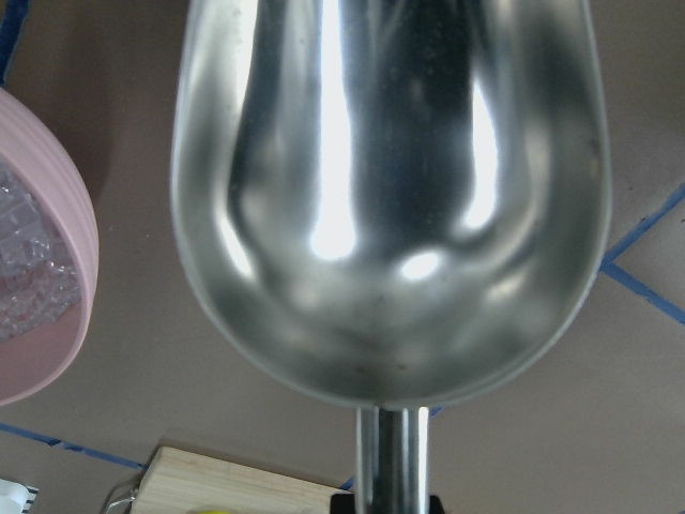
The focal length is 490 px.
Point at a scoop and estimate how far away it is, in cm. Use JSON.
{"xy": [391, 165], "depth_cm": 13.0}
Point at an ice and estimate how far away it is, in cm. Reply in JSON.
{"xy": [39, 283], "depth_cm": 27.9}
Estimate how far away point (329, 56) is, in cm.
12.6
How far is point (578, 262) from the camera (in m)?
0.127
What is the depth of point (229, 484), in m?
0.468
